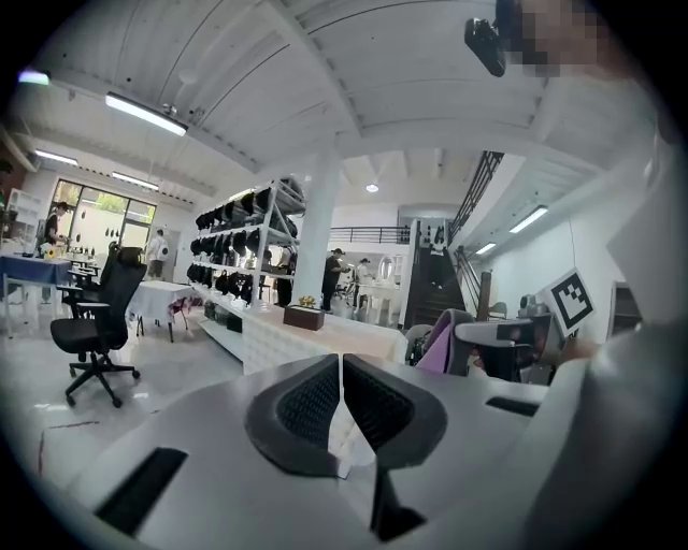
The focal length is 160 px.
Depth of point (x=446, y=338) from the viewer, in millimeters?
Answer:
208 mm
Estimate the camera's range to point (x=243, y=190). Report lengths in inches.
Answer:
103.9 in
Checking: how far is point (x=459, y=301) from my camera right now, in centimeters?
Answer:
322.7 cm
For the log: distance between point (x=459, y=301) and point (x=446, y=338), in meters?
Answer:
4.014 m
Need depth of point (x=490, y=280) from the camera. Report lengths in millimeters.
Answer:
2339 mm
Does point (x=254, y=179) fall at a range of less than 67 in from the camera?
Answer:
No
